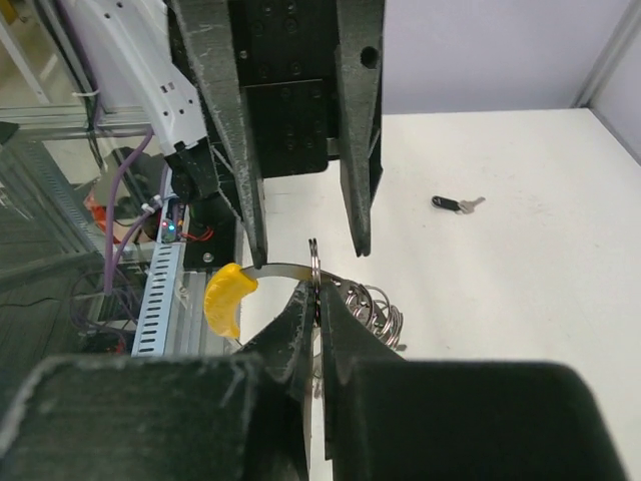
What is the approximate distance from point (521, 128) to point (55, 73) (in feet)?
7.084

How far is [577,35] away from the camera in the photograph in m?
0.736

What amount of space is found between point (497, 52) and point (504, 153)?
214 mm

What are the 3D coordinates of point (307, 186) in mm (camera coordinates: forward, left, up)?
(640, 23, 92)

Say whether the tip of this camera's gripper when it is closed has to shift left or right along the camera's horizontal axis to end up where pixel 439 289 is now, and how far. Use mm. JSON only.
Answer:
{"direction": "right", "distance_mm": 159}

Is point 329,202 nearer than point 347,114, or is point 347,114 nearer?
point 347,114

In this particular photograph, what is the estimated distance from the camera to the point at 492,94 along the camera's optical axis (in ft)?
2.698

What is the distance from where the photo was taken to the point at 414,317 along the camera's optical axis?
0.497 metres

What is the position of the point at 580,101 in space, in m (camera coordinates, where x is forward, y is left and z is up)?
(0.838, -0.561, 0.307)

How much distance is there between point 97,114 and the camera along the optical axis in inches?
28.98

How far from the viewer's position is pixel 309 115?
19.7cm

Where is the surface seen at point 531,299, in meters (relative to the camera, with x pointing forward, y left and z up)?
(0.517, -0.279, -0.075)

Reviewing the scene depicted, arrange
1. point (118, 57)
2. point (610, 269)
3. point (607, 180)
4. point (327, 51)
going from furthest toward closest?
point (607, 180) → point (610, 269) → point (118, 57) → point (327, 51)

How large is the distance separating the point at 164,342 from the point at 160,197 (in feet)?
0.817

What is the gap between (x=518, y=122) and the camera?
763mm

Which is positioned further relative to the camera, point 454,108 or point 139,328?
point 454,108

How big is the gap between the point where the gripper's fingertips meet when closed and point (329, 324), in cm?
5.0

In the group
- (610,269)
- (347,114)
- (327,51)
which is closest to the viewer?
(347,114)

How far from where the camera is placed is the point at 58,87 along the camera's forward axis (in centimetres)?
183.5

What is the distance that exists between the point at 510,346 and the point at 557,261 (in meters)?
0.169

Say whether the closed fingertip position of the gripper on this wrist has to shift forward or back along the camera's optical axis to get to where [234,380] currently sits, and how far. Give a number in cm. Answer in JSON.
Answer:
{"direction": "back", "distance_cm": 11.6}

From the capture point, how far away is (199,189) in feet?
1.580

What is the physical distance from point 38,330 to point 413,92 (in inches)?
38.98

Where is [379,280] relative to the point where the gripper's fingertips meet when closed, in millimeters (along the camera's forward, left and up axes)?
(382, -79, -32)

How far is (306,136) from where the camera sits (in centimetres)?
20.4

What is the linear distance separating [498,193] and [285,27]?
0.558 m

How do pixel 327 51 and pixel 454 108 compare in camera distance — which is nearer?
pixel 327 51
